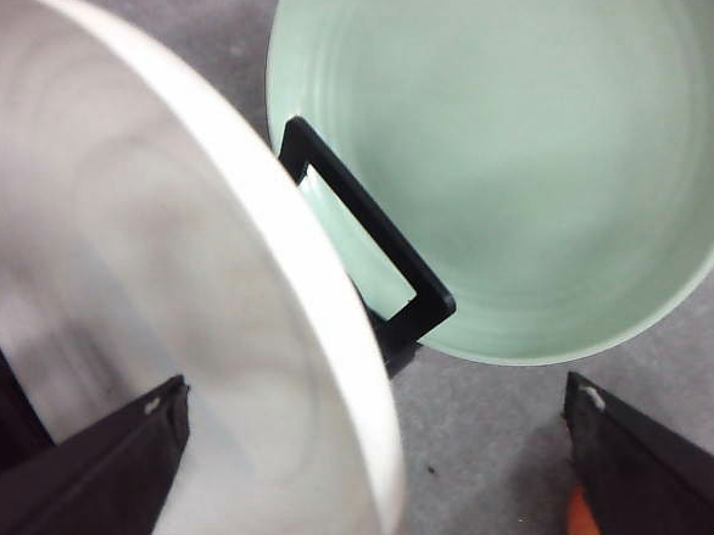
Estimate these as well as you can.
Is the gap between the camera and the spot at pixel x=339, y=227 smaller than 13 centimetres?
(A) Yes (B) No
(B)
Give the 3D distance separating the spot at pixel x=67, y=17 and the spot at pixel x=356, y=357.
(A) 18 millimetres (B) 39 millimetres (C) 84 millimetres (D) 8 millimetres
(C)
